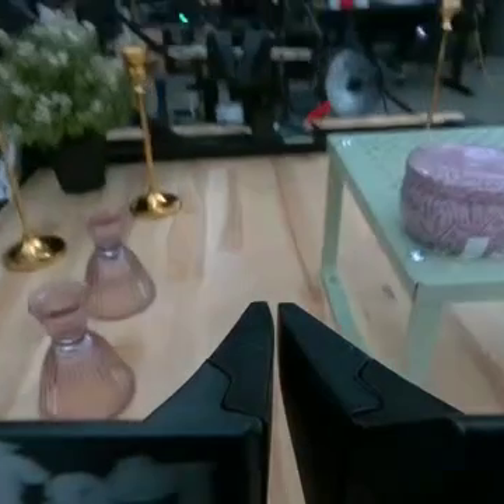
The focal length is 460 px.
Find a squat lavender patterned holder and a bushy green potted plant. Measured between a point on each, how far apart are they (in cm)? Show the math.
Squat lavender patterned holder: pixel (472, 184), depth ≈ 20.0 cm
Bushy green potted plant: pixel (59, 84), depth ≈ 52.4 cm
Offset in the image plane ≈ 34.8 cm
Depth offset = 52.4 - 20.0 = 32.4 cm
Distance = √(offset in the image plane² + depth offset²) = √(34.8² + 32.4²) = 47.5 cm
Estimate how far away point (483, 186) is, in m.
0.20
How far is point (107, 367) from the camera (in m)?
0.31
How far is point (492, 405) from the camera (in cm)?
30.8
